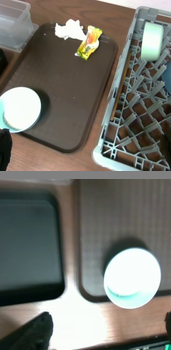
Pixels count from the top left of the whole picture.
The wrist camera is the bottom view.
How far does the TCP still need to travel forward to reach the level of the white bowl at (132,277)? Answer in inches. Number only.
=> 8.8
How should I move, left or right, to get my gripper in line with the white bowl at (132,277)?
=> right
